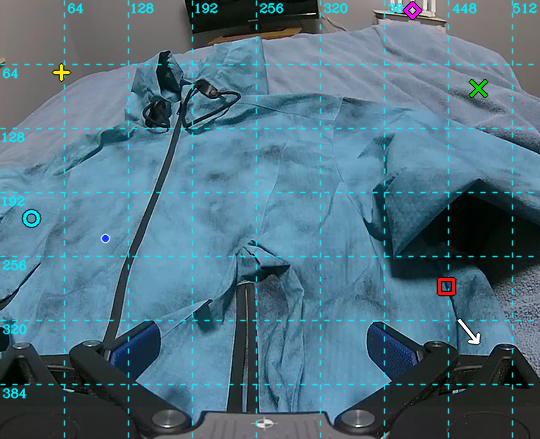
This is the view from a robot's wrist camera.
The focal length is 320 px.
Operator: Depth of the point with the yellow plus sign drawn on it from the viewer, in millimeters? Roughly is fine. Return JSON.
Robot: {"estimate_mm": 1874}
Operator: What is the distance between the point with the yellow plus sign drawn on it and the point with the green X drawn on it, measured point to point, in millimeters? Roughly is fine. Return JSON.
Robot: {"estimate_mm": 2554}
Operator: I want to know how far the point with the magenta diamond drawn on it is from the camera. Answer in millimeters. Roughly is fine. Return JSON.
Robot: {"estimate_mm": 1462}
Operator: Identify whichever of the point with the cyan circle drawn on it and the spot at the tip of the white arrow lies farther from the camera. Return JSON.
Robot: {"estimate": "point with the cyan circle drawn on it"}
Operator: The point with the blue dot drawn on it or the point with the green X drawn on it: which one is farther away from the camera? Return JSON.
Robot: {"estimate": "point with the green X drawn on it"}
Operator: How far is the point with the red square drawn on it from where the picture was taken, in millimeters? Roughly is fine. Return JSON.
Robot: {"estimate_mm": 245}
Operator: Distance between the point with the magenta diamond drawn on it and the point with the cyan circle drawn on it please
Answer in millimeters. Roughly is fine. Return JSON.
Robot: {"estimate_mm": 2017}
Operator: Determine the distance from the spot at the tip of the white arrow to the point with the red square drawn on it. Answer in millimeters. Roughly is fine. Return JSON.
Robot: {"estimate_mm": 70}
